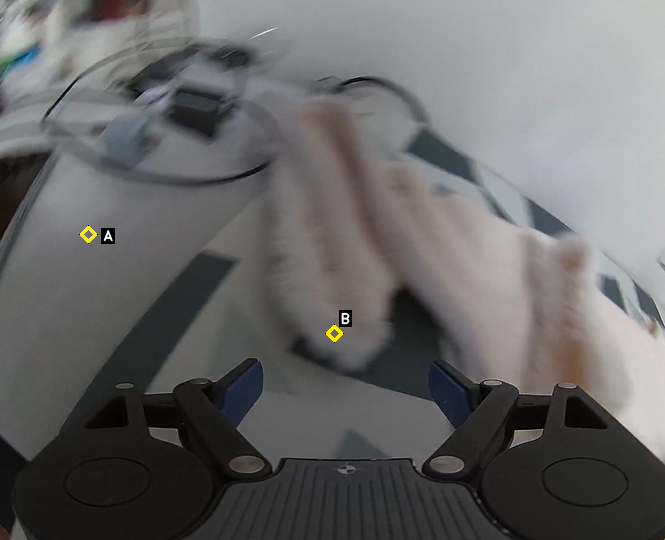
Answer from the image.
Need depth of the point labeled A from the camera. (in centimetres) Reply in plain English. Somewhere near 19.2 centimetres.
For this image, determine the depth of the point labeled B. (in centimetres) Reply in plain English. Looks like 20.1 centimetres.
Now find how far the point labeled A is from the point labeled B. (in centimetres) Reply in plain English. Around 18.1 centimetres, point to point.
